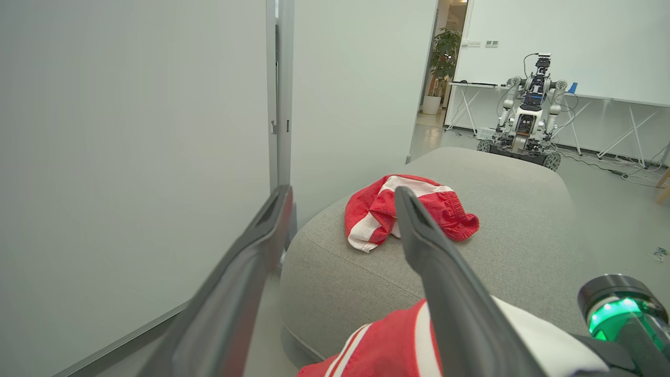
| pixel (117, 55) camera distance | 15.7 inches |
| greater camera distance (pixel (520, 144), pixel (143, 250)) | Pixel (520, 144) |
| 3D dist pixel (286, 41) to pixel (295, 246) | 20.3 inches |
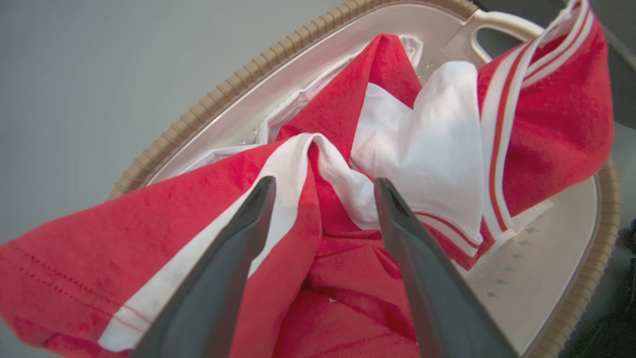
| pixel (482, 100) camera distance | 5.4 inches |
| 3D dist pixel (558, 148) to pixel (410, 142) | 3.4 inches |
